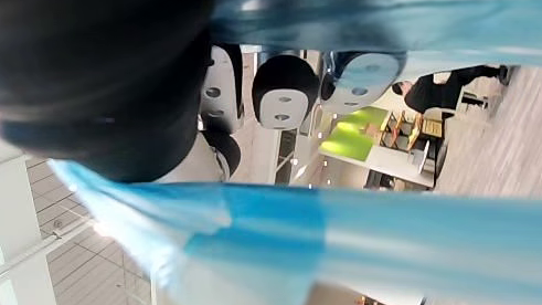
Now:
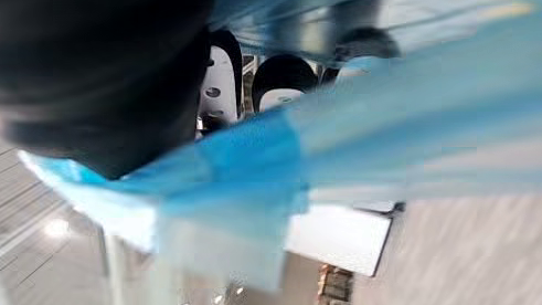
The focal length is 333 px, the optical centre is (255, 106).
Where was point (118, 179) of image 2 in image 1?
on the gripper
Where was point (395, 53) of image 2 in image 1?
moved
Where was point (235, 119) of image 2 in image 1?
on the gripper
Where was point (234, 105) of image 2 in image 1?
on the gripper
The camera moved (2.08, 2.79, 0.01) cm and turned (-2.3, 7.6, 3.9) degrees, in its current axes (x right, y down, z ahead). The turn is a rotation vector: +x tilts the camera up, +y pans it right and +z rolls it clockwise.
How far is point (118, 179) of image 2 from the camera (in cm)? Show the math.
Same point in image 1: it moves with the camera, so can't triangulate
Depth by eye ~ 9.8 cm
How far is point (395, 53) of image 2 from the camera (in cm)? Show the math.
Same point in image 1: it moved, so can't triangulate
Depth by eye ~ 11.0 cm
